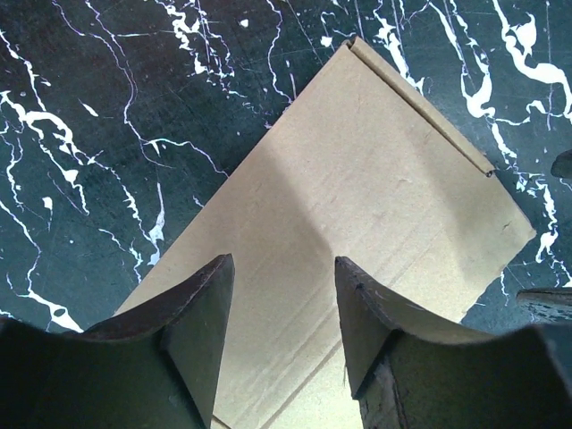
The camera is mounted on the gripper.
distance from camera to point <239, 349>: 160 mm.
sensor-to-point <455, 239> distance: 164 mm.
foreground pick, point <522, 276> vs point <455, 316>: Point <455, 316>.
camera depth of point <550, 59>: 214 mm.
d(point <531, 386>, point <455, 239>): 139 mm.
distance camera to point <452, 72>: 211 mm.
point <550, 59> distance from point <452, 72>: 64 mm.
